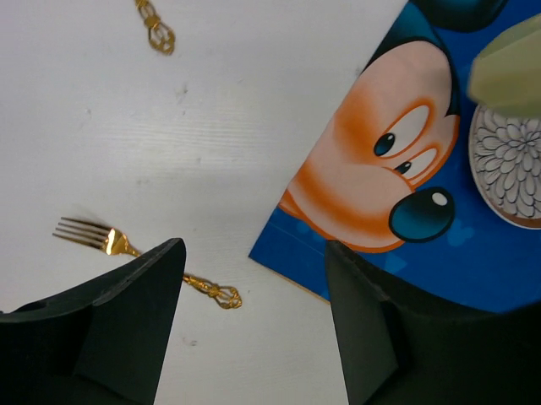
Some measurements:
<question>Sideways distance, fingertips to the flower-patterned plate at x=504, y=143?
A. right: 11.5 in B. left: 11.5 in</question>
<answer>A. right: 11.5 in</answer>
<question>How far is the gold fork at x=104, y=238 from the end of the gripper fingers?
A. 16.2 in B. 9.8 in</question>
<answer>B. 9.8 in</answer>
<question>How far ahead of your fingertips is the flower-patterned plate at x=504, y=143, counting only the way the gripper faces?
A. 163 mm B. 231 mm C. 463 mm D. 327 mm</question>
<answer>B. 231 mm</answer>
